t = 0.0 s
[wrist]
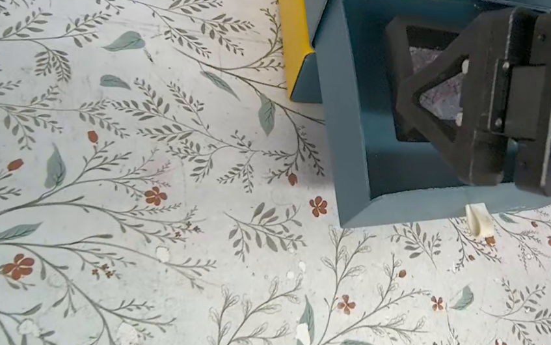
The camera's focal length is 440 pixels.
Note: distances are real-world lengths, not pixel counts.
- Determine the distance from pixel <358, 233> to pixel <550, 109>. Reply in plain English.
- Around 0.230 metres, point to point.
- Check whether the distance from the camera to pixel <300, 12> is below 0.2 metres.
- no
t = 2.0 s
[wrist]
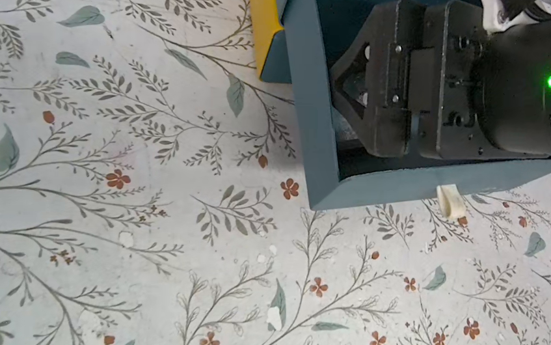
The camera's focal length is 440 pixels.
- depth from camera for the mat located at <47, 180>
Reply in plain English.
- About 0.334 metres.
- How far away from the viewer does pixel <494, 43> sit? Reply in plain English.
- Maybe 0.190 metres.
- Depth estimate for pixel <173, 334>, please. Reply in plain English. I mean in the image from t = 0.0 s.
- It's roughly 0.319 metres from the lens.
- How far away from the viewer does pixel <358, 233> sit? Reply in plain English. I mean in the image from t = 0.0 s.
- It's 0.366 metres away.
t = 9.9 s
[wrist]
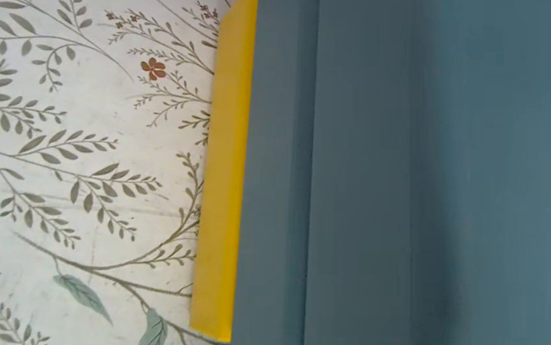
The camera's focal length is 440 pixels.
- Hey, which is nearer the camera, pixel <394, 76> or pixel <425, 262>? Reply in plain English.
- Pixel <425, 262> is nearer.
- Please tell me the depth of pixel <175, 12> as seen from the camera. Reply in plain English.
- Roughly 0.329 metres from the viewpoint.
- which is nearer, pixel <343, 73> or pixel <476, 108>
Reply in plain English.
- The closer one is pixel <476, 108>.
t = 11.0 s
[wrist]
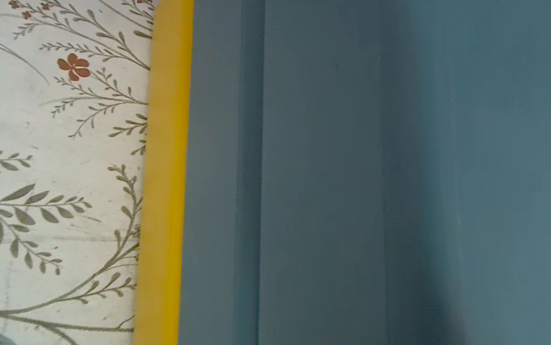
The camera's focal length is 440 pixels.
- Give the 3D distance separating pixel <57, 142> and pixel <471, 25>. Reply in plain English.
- The distance is about 0.230 metres.
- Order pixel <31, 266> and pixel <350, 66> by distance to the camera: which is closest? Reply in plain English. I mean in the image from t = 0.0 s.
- The nearer one is pixel <350, 66>.
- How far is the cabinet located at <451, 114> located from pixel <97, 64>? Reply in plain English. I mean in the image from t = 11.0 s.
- That's roughly 0.238 metres.
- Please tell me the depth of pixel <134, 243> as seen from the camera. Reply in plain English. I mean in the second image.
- I'd estimate 0.330 metres.
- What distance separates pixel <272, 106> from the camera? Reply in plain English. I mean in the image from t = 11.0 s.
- About 0.143 metres from the camera.
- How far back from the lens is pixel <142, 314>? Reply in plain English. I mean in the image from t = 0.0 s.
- 0.321 metres, roughly.
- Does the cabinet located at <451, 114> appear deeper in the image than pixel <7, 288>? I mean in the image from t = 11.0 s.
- no
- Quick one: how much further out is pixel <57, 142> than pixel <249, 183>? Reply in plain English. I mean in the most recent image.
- by 0.113 metres
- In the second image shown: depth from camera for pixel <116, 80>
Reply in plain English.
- I'd estimate 0.370 metres.
